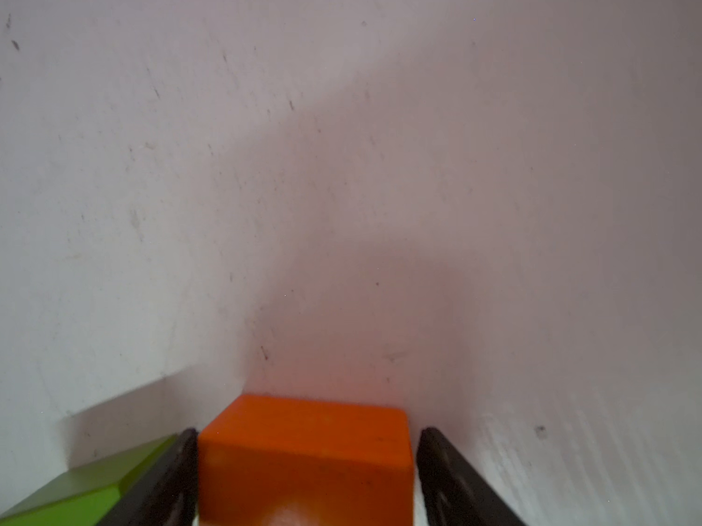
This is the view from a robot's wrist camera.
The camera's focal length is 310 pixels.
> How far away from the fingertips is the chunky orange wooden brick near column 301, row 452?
1.4 cm
